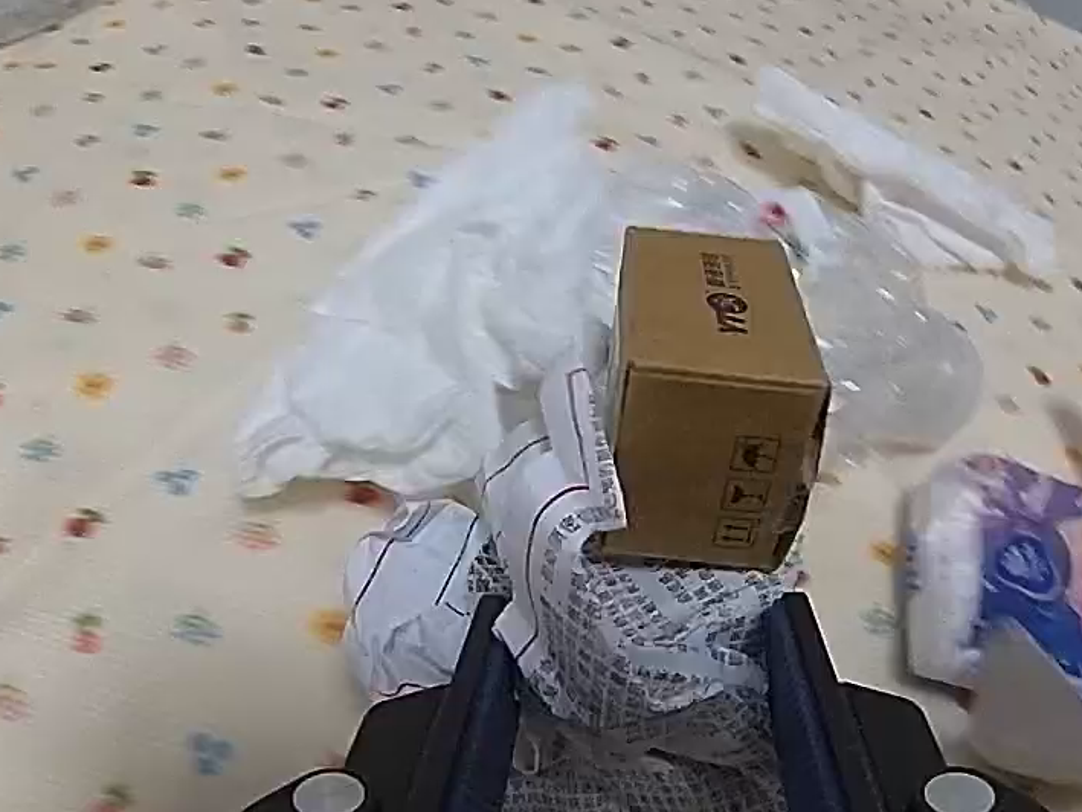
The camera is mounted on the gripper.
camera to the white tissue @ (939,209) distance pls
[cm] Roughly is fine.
29
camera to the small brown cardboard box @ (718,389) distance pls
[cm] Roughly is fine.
10
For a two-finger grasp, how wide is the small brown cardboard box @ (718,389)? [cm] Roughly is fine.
2
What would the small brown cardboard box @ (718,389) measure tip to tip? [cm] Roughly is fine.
4
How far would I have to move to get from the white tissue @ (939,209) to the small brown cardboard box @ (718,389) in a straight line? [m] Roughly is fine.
0.22
